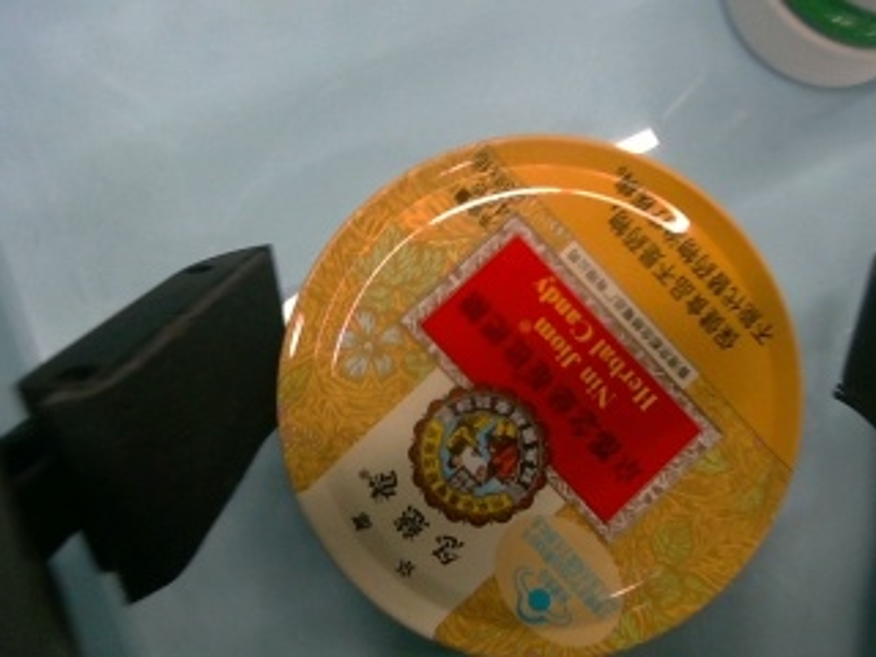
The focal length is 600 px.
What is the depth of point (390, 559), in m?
0.077
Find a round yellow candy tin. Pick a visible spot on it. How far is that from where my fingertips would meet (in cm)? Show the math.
Where the fingertips would meet: pixel (554, 302), depth: about 10.8 cm
Round yellow candy tin: pixel (543, 376), depth: about 7.9 cm
Forward = object depth - fingertip depth = 7.9 - 10.8 = -2.9 cm
Right of the fingertips: about -0.3 cm
Down from the fingertips: about 1.1 cm
Straight-line distance = sqrt(forward^2 + right^2 + down^2) = sqrt((-2.9)^2 + (-0.3)^2 + 1.1^2) = 3.1 cm
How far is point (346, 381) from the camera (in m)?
0.077
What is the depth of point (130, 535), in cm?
6.0
